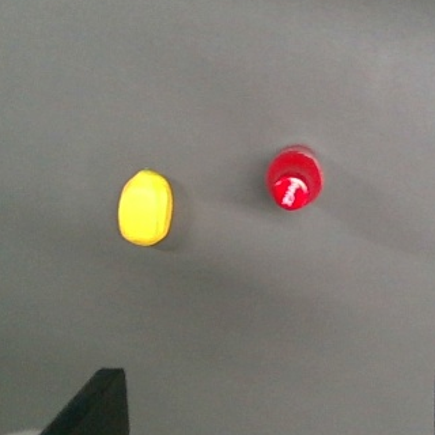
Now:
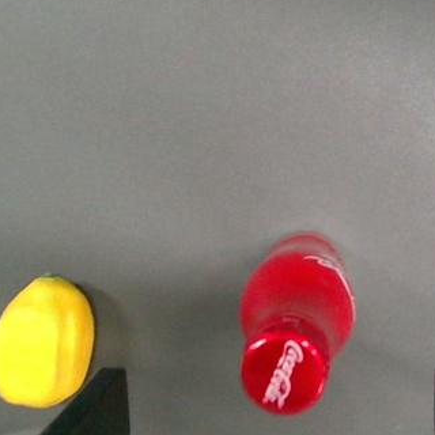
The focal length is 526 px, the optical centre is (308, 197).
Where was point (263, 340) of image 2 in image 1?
[281, 179]
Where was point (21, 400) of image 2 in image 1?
[137, 239]
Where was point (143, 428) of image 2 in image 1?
[202, 261]
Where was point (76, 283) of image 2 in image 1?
[162, 174]
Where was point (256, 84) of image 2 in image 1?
[268, 55]
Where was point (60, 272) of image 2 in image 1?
[152, 167]
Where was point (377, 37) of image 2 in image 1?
[341, 26]
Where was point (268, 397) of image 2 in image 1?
[283, 201]
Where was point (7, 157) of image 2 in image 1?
[116, 99]
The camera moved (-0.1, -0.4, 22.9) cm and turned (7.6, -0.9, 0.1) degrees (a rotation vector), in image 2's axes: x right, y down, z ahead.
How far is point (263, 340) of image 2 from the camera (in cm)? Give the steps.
In image 1: (281, 179)
Lens distortion: small
Without the rotation = (281, 179) rotated by (-7.6, 0.9, -0.1) degrees = (289, 249)
Disparity in y = 249 - 340 = -91 px
Pixels from centre = 249 - 197 = 52 px
Depth = (focal length · move down - pixels from centre · move ahead) / disparity = (526 · (-0.4) - 52 · 22.9) / (-91) = (-210.4 - 1190.8) / (-91) = -1401.2 / (-91) = 15.4 cm
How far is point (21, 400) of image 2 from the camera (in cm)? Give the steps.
In image 1: (137, 239)
Lens distortion: small
Without the rotation = (137, 239) rotated by (-7.6, 0.9, -0.1) degrees = (143, 310)
Disparity in x = 143 - 21 = 122 px
Pixels from centre = 143 - 308 = -165 px
Depth = (focal length · move right - pixels from centre · move ahead) / disparity = (526 · (-0.1) - (-165) · 22.9) / 122 = (-52.6 - (-3778.5)) / 122 = 3725.9 / 122 = 30.5 cm
